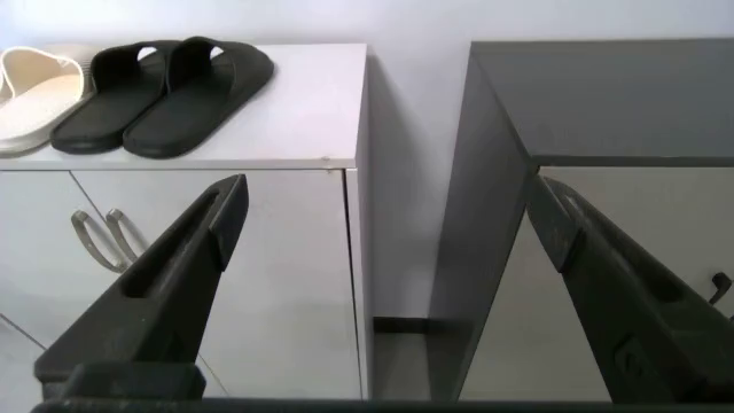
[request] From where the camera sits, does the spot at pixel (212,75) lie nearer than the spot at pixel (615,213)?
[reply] no
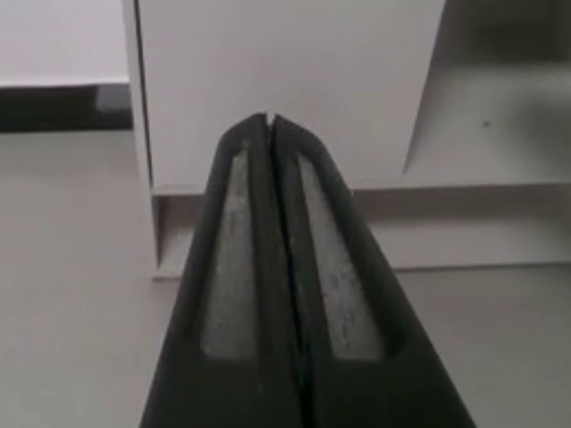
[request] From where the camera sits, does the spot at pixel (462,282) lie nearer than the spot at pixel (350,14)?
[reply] no
